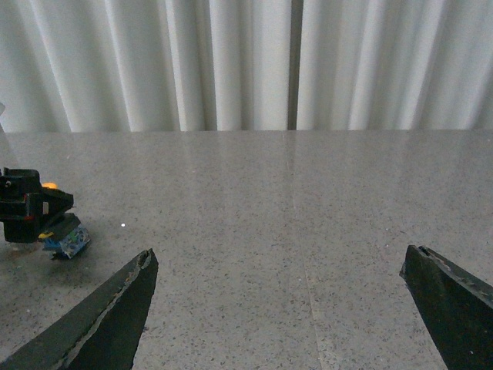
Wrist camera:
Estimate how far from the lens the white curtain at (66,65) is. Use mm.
It's about 640 mm away.
